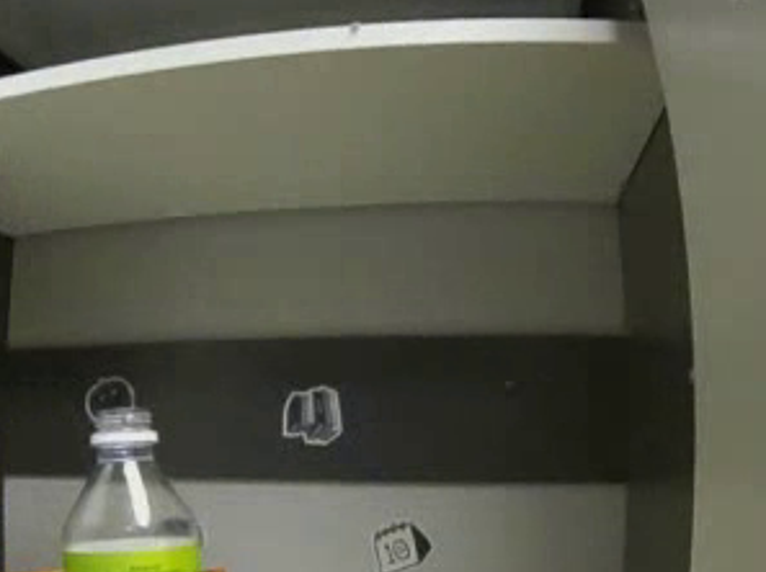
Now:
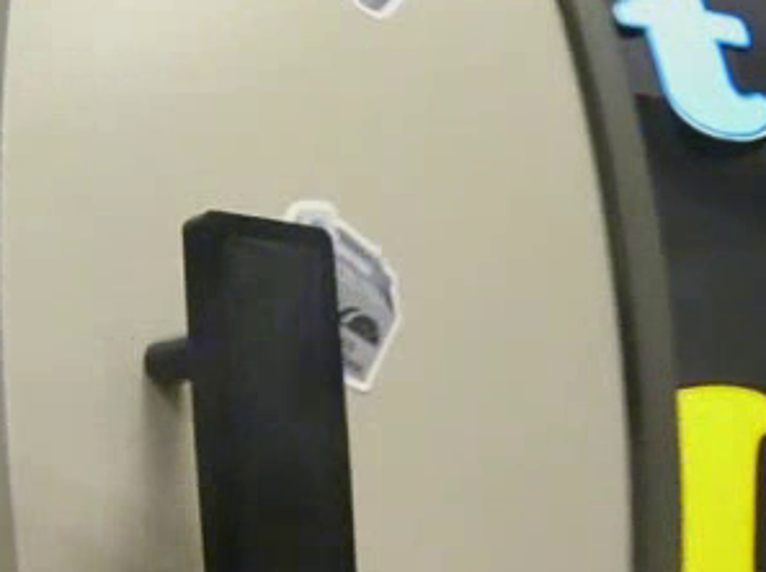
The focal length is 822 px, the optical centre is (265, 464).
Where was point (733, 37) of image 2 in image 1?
out of view
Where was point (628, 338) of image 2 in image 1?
moved
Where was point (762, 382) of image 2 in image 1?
out of view
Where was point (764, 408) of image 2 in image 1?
out of view
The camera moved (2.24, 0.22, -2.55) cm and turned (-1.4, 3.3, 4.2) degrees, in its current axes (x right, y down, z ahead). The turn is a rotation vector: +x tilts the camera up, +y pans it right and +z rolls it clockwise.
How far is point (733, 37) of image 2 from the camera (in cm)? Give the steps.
Match in image 1: out of view, so can't triangulate
Estimated depth: about 80.2 cm
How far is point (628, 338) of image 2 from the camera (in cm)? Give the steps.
Match in image 1: it moved, so can't triangulate
Estimated depth: about 29.8 cm
